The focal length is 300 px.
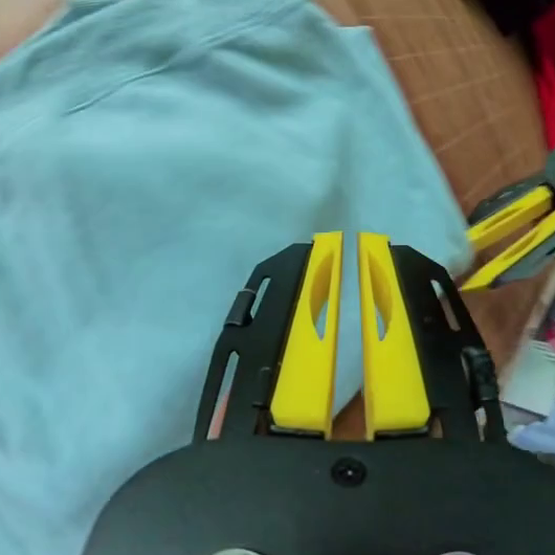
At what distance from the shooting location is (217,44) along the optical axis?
155 mm

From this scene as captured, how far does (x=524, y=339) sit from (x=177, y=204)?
0.486m

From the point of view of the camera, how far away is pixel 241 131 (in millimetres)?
174

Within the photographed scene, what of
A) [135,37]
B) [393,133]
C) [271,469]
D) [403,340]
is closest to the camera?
[271,469]

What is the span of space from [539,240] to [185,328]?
0.817 ft

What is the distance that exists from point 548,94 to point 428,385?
0.719 metres

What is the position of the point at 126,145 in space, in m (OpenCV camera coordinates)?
(-0.089, -0.070, 0.149)

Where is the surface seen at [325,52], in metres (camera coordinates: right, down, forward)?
(0.029, -0.172, 0.185)

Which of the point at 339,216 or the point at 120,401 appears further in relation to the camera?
the point at 339,216

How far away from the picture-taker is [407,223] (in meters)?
0.228

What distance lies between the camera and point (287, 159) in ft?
0.612

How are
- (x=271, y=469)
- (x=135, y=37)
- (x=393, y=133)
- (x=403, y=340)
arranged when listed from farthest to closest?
(x=393, y=133), (x=135, y=37), (x=403, y=340), (x=271, y=469)

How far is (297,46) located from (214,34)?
6.5 centimetres

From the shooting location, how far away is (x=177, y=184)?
0.163m

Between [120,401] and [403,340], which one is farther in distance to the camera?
[120,401]

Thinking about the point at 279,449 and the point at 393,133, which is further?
the point at 393,133

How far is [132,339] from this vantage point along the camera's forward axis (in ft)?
0.538

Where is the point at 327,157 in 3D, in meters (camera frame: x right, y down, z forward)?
(0.033, -0.085, 0.196)

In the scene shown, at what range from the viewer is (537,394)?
867 mm

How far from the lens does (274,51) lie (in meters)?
0.174

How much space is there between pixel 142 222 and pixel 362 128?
169mm

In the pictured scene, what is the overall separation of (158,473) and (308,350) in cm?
4.8

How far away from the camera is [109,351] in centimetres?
15.9
